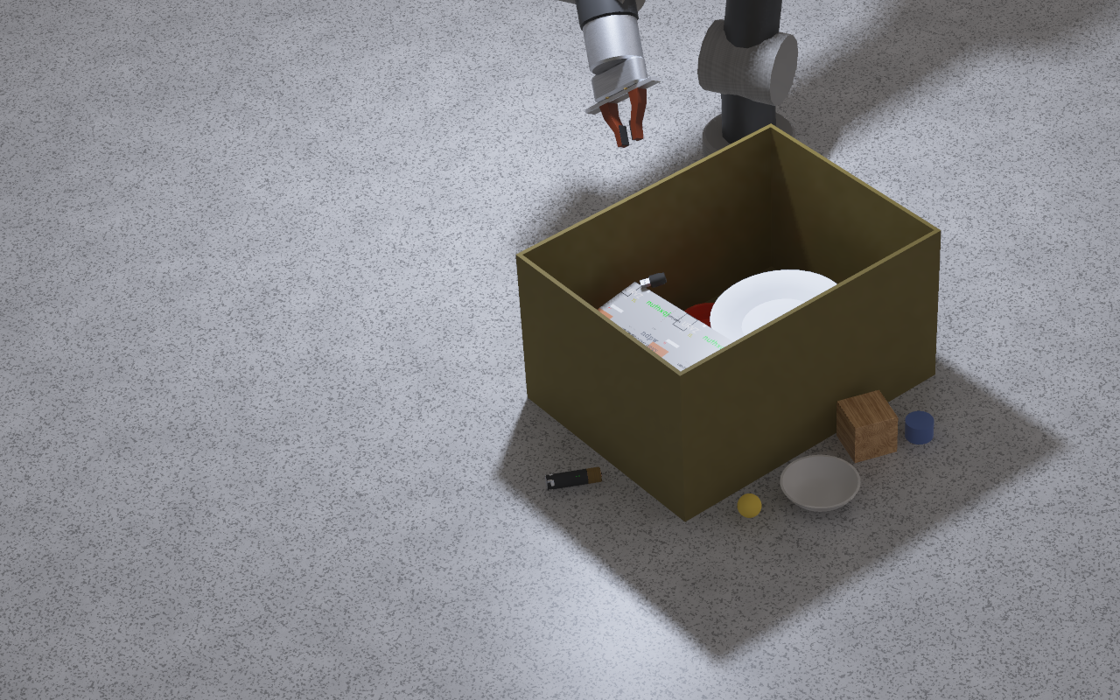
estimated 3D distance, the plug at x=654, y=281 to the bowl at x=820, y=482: 0.3 metres
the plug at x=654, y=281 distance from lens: 3.3 metres
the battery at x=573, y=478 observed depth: 3.2 metres
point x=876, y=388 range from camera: 3.3 metres
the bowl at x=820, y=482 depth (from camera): 3.2 metres
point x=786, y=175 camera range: 3.4 metres
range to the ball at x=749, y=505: 3.1 metres
